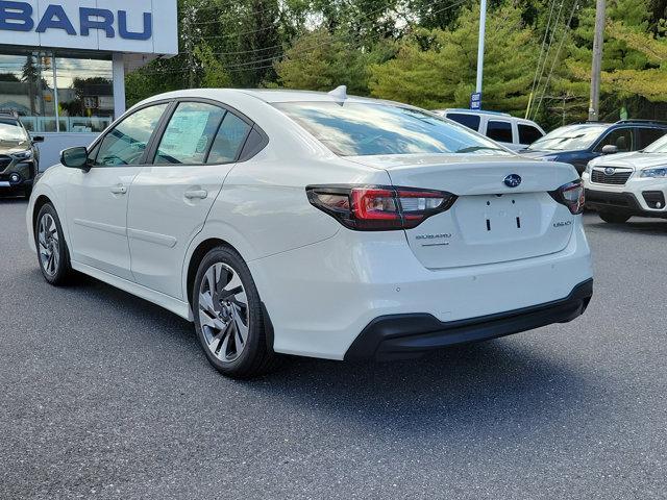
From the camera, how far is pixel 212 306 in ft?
12.6

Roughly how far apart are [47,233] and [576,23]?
1439 inches

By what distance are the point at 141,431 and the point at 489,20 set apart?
2990 cm

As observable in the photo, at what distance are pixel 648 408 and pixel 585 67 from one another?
80.5 feet

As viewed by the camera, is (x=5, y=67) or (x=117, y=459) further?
(x=5, y=67)

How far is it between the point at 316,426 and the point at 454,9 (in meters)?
46.0

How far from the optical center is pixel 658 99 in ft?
74.7

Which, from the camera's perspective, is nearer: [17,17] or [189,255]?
[189,255]

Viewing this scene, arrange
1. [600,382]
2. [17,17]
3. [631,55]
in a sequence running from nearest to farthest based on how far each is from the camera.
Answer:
[600,382] < [17,17] < [631,55]

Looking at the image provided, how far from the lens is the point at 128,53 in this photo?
23.9 m

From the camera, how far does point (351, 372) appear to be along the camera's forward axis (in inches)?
153

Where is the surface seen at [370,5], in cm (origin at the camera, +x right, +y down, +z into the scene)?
(268, -1773, 5044)

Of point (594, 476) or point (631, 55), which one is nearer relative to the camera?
point (594, 476)

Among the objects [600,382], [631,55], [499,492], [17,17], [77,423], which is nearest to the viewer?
[499,492]

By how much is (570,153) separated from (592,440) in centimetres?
1001

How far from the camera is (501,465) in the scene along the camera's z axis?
2.83m

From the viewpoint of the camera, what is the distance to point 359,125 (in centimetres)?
386

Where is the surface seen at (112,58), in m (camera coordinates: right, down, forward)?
(-7.56, -6.53, 23.72)

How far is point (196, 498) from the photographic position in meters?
2.57

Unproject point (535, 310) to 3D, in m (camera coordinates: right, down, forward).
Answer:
(1.00, 0.30, 3.45)

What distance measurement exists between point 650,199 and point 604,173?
0.88 meters

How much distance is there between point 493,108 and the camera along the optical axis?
29.5 m

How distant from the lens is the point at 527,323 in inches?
134
